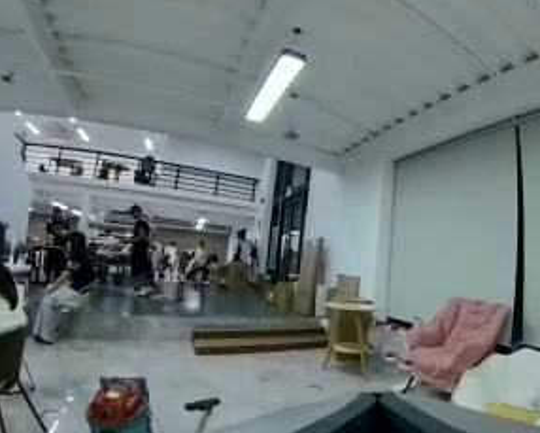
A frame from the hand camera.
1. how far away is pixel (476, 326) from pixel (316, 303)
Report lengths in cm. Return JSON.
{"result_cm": 280.4}
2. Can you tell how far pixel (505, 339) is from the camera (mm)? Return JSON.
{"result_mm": 1617}
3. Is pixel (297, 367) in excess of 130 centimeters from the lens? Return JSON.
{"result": true}
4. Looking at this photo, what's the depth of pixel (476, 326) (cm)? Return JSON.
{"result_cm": 177.9}
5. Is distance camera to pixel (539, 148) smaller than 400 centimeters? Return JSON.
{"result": true}
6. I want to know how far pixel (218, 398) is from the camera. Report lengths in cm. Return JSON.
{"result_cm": 206.9}
